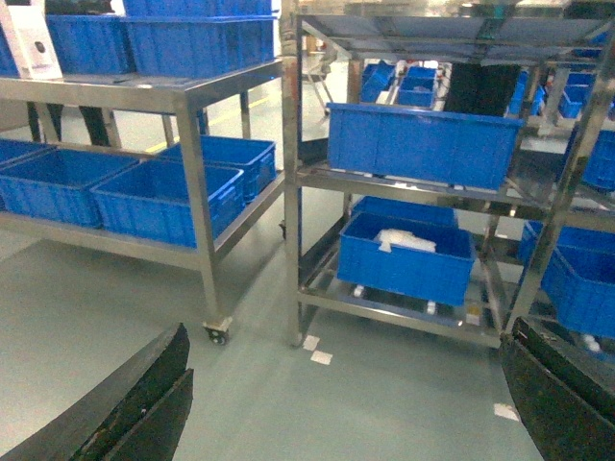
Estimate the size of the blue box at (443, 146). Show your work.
True span: about 45.1 cm
Opposite edges: (330, 132), (510, 155)
Span in pixels = sqrt((510 - 330)^2 + (155 - 132)^2) = 181 px
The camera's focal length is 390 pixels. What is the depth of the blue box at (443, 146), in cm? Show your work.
Distance = focal length * true span / span in pixels = 390 * 45.1 / 181 = 97.2 cm
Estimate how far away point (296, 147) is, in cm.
102.6
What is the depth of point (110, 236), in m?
1.335
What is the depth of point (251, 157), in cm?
177.4
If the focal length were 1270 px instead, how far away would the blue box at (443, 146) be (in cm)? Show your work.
Distance = focal length * true span / span in pixels = 1270 * 45.1 / 181 = 316.4 cm
